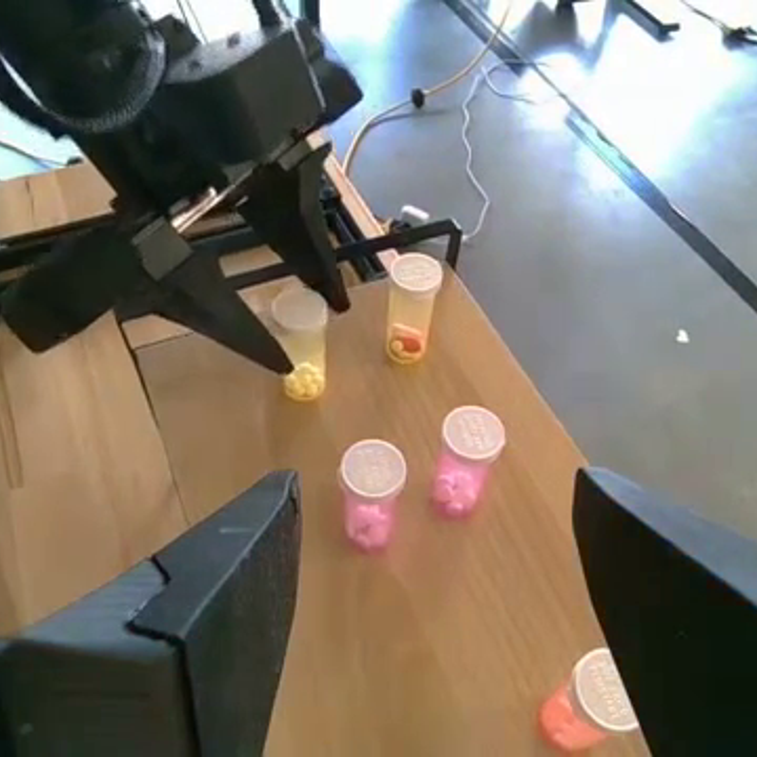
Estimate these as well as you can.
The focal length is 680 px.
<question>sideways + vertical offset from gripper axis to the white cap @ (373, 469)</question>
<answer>1.5 centimeters left, 7.4 centimeters down</answer>
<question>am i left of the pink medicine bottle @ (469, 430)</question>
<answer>Yes</answer>
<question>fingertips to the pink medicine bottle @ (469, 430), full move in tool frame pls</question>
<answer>2.5 centimeters right, 6.5 centimeters down, 16.5 centimeters forward</answer>
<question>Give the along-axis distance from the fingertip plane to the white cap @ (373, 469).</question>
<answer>14.7 centimeters</answer>
